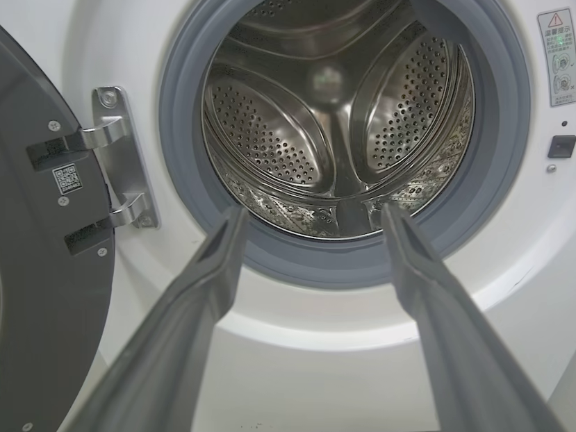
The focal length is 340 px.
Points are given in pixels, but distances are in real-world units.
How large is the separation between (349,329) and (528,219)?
244 millimetres

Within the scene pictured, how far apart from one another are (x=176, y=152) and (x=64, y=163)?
0.09m

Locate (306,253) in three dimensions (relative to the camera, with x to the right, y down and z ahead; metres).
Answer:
(0.023, 0.046, 0.425)

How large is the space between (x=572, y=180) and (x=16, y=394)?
0.53 m

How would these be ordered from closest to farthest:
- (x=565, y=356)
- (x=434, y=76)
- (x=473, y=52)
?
1. (x=473, y=52)
2. (x=565, y=356)
3. (x=434, y=76)

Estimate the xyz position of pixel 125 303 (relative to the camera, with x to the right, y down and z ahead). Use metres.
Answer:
(-0.182, 0.098, 0.411)

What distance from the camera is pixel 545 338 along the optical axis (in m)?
0.40

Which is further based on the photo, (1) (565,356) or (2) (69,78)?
(1) (565,356)

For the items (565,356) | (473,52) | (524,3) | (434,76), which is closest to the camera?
(524,3)

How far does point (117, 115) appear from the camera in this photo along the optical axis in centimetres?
31.3

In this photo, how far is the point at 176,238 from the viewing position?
0.39 metres

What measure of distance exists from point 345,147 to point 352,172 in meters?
0.06

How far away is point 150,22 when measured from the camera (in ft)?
0.90

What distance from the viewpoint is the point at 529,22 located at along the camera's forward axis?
24.5 centimetres

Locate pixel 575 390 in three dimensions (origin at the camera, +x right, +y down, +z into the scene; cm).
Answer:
(50.9, 31.4, 56.5)

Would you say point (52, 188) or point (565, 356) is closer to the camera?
point (52, 188)

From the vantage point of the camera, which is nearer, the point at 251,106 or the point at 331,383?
the point at 331,383

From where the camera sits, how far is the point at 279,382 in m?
0.47

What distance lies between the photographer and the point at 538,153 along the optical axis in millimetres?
301

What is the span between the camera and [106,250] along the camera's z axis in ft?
1.05

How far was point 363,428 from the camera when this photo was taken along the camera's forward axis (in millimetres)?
529

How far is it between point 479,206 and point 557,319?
19.3 centimetres

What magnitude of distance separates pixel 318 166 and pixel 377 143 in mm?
136
